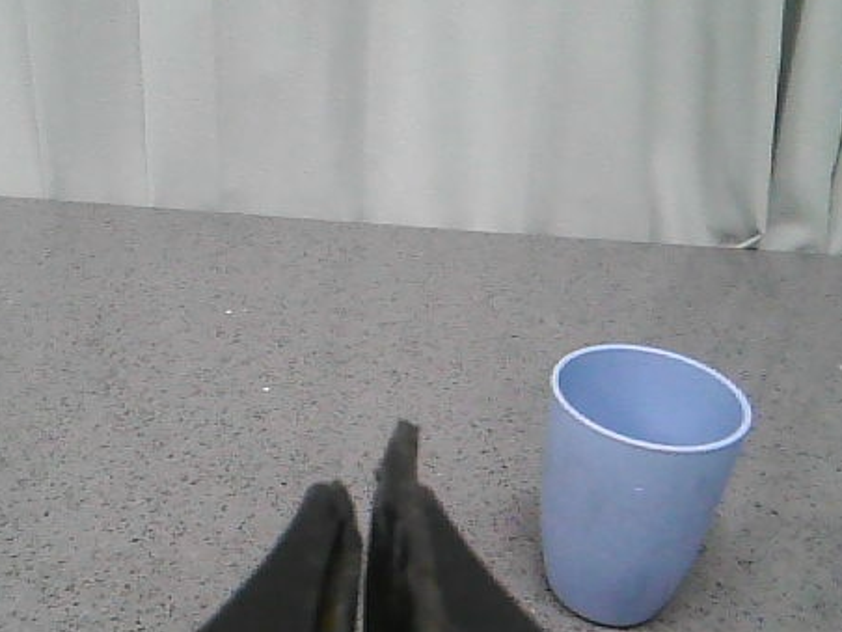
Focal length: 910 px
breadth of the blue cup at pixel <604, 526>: 6.9 cm
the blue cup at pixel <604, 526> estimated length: 12.0 cm
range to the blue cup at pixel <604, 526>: 36.7 cm
